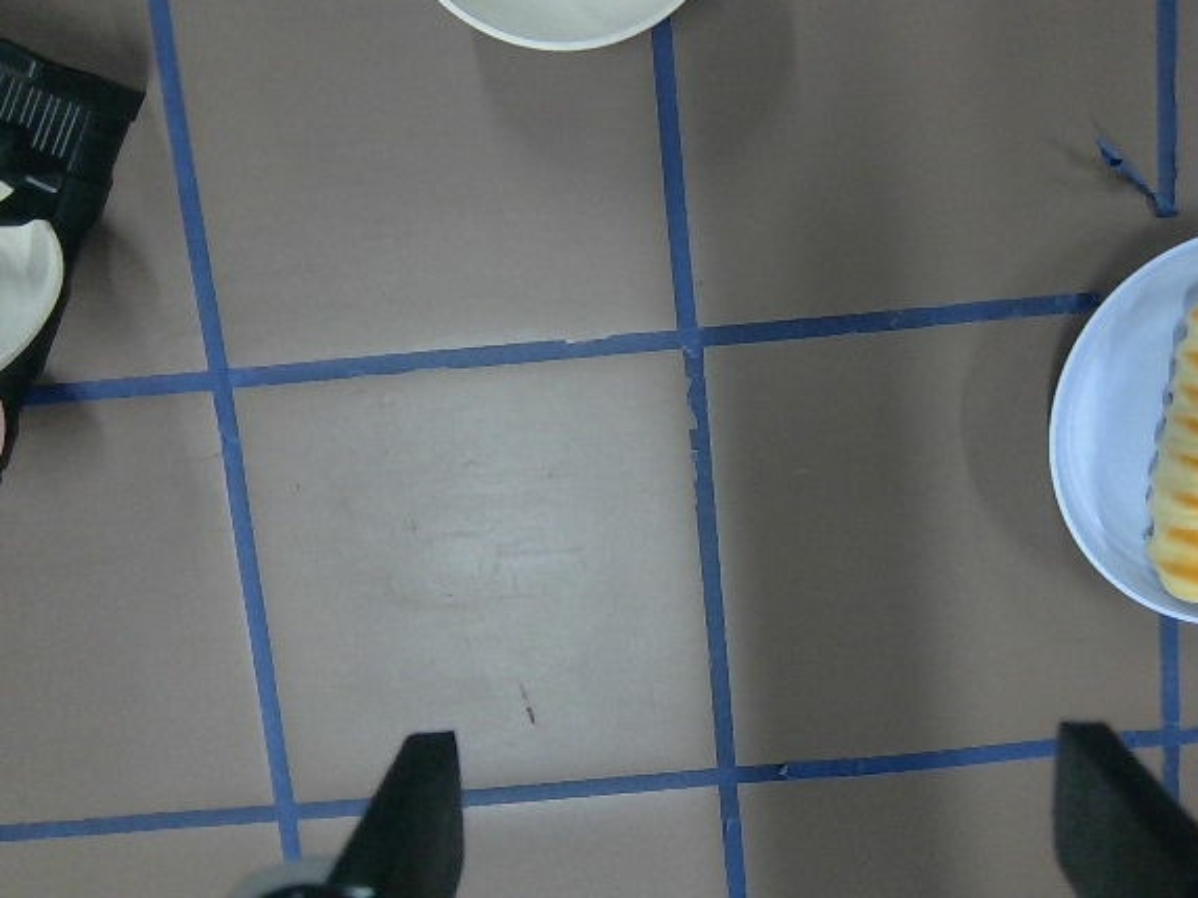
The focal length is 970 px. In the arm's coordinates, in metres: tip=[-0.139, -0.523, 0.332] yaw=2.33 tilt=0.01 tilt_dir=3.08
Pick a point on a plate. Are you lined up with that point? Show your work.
Plate: at (1115, 375)
Spot straight below the gripper: (700, 441)
Gap right in the picture: about 0.209 m
Gap up in the picture: about 0.029 m
Picture right, in the arm's axes = (cos(yaw), sin(yaw)) = (cos(2.33), sin(2.33)) = (-0.688, 0.725)
Picture up, in the arm's axes = (-sin(yaw), cos(yaw)) = (-0.725, -0.688)
Move = gap right * picture right + gap up * picture up = 0.209 * (-0.688, 0.725) + 0.029 * (-0.725, -0.688) = (-0.165, 0.132) m
Target = tip + move = (-0.139, -0.523) + (-0.165, 0.132) = (-0.304, -0.391) m
Distance to move = sqrt((-0.165)^2 + 0.132^2) = 0.211 m
Lined up (within 0.02 m)? 0.211 >= 0.02, so no
